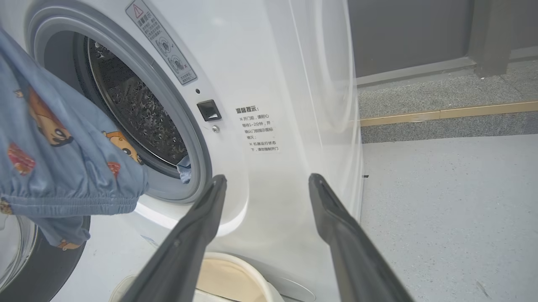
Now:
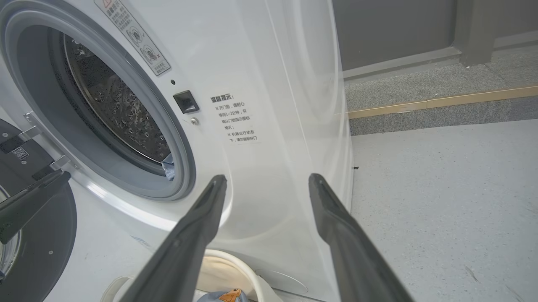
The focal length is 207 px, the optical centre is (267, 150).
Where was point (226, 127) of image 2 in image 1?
[248, 137]
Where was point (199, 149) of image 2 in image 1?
[217, 155]
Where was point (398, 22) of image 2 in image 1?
[412, 31]
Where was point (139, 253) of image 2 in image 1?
[147, 252]
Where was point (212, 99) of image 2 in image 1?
[237, 110]
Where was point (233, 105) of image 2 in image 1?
[257, 116]
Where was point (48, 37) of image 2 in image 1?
[74, 41]
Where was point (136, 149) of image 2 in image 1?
[151, 151]
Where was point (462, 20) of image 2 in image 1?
[478, 31]
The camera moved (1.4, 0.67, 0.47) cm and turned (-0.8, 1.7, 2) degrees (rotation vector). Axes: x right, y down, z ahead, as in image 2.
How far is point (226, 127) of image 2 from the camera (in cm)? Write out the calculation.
In image 1: (248, 137)
Lens distortion: small
Corrected for the turn = (248, 137) rotated by (0.8, -1.7, -2) degrees = (241, 135)
Disparity in x = 241 - 226 = 15 px
Pixels from centre = 241 - 267 = -26 px
Depth = (focal length * move right - pixels from centre * move ahead) / disparity = (207 * 1.4 - (-26) * 0.47) / 15 = (289.8 - (-12.22)) / 15 = 302.02 / 15 = 20.1 cm
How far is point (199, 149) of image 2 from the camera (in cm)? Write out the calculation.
In image 1: (217, 155)
Lens distortion: small
Corrected for the turn = (217, 155) rotated by (0.8, -1.7, -2) degrees = (211, 154)
Disparity in x = 211 - 199 = 12 px
Pixels from centre = 211 - 267 = -56 px
Depth = (focal length * move right - pixels from centre * move ahead) / disparity = (207 * 1.4 - (-56) * 0.47) / 12 = (289.8 - (-26.32)) / 12 = 316.12 / 12 = 26.3 cm
